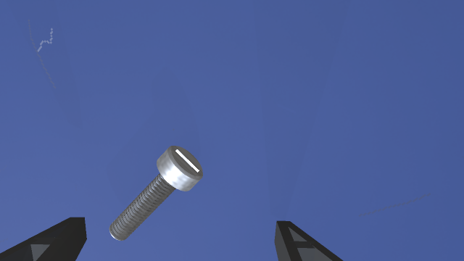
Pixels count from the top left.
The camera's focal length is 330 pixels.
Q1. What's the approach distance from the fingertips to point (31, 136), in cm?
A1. 2.7 centimeters

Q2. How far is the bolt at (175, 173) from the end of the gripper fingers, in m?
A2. 0.022 meters

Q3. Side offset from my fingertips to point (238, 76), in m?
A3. 0.020 meters to the right

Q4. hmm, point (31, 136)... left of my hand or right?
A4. left

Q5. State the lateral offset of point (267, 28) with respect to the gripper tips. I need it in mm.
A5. 29 millimeters to the right

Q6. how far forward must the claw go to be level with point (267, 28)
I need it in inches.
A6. 0.5 inches

